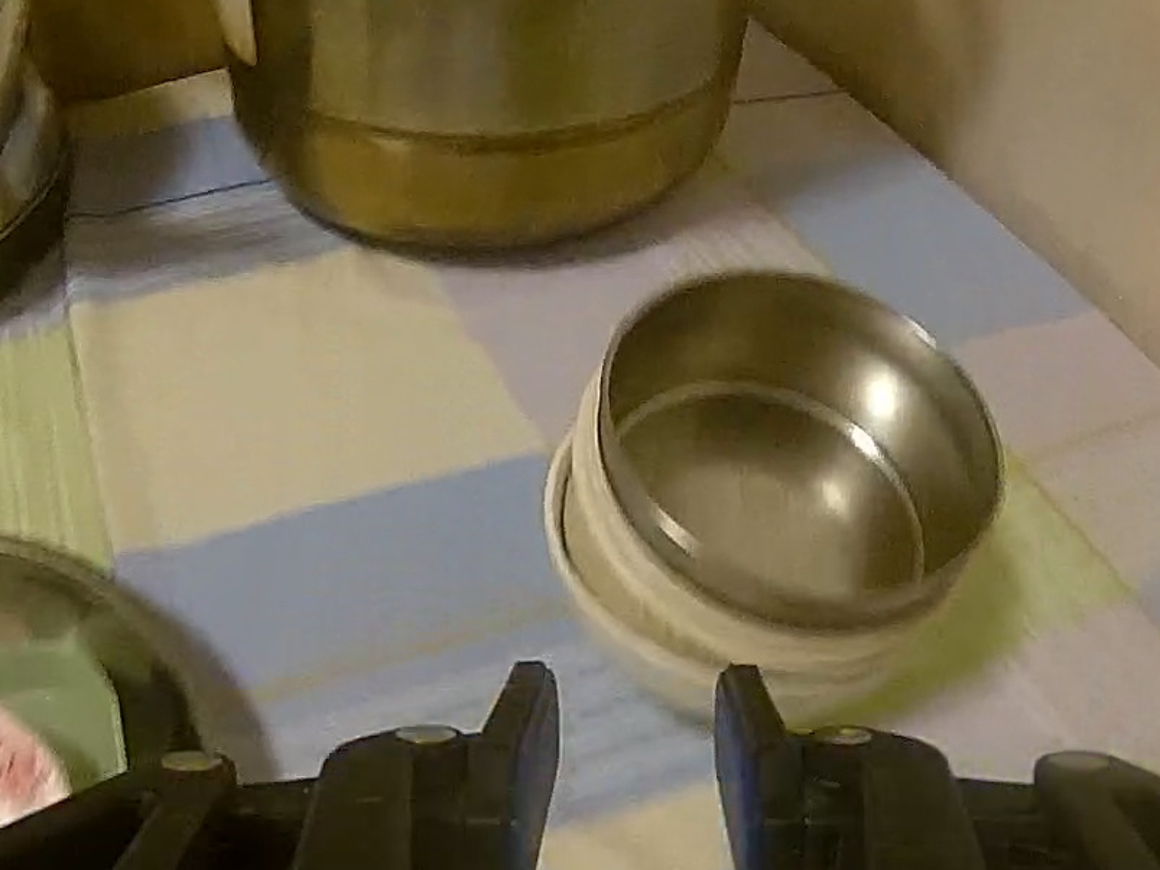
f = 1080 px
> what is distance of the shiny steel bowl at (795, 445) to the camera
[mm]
approximately 335 millimetres
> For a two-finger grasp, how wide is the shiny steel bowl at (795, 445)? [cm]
approximately 11.6 centimetres
